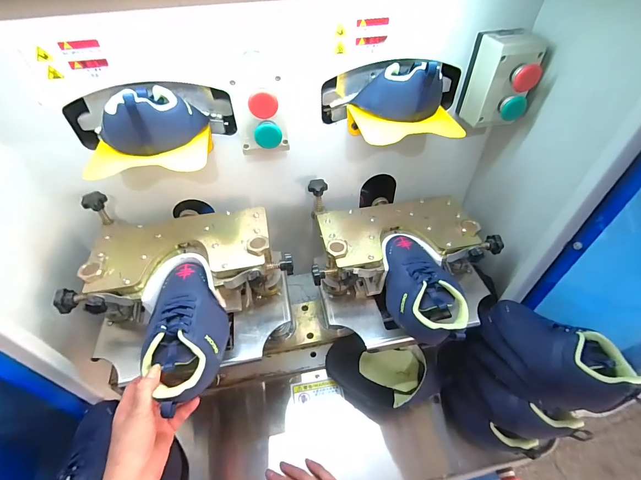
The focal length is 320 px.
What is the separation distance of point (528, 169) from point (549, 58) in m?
0.171

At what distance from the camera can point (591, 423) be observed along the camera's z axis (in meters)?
1.373

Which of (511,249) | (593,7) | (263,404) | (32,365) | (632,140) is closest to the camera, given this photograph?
(632,140)

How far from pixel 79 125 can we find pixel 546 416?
812 mm

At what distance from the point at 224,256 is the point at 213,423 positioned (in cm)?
50.5

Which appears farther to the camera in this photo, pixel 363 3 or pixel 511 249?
pixel 511 249

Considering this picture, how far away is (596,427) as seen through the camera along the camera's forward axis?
4.517 feet

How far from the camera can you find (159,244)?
53.1cm

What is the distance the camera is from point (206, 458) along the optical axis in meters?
0.707

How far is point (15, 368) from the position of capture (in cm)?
43.7

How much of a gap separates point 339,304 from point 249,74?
1.342 ft

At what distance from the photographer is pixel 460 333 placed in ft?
1.387

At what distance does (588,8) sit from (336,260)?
488mm

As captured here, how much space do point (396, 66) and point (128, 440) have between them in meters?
0.602

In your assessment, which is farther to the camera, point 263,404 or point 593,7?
point 263,404

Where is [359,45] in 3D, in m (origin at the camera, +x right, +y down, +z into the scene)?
(0.057, -0.287, 0.470)

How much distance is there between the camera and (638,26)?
1.173 feet

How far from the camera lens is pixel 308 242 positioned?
0.756m

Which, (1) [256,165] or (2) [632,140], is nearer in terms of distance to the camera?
(2) [632,140]

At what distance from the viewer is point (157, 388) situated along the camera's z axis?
393 mm

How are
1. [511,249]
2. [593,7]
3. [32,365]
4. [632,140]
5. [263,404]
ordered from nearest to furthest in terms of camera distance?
1. [632,140]
2. [593,7]
3. [32,365]
4. [511,249]
5. [263,404]

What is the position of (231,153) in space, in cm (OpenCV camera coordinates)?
(-15.6, -15.1, 55.6)

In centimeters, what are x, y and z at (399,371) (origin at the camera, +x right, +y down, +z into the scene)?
(15.4, 25.6, 61.9)
